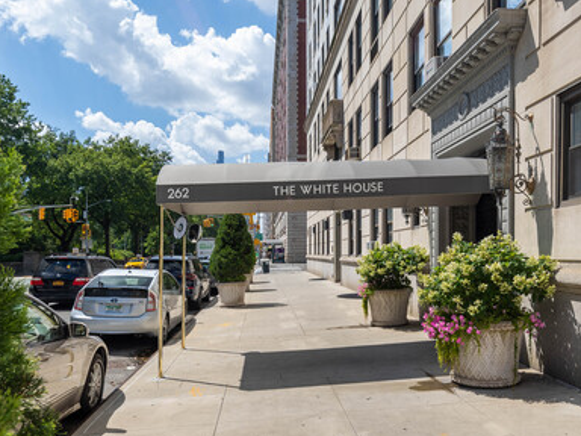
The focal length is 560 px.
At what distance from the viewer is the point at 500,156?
7.89 metres

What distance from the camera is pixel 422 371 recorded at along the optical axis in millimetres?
7773

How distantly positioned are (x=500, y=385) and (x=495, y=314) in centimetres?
87

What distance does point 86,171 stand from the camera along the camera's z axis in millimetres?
52742

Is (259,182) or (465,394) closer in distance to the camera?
(465,394)

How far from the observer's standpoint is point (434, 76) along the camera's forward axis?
11.2 m

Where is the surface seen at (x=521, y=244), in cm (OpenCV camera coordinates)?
(348, 40, 815)

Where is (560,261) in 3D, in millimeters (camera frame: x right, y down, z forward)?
(3551, 568, 7047)

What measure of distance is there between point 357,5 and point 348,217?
858cm

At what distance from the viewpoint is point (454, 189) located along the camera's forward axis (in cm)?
868

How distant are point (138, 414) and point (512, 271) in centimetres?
467

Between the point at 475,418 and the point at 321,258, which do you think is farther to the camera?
the point at 321,258

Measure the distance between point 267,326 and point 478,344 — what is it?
7.30 metres

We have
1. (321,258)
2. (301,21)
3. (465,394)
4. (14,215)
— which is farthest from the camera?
(301,21)

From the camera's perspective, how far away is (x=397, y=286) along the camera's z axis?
1214 cm

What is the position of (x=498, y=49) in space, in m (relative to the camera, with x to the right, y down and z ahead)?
(3.38, -2.74, 8.80)

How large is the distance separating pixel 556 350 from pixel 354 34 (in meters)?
18.9

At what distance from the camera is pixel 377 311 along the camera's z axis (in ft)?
39.6

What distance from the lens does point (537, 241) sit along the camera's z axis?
7693 mm

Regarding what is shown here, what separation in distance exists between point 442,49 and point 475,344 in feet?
25.7

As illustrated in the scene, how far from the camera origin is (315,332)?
11.9m

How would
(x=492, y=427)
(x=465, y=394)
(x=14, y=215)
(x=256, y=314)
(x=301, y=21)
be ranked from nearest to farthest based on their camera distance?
(x=14, y=215) → (x=492, y=427) → (x=465, y=394) → (x=256, y=314) → (x=301, y=21)
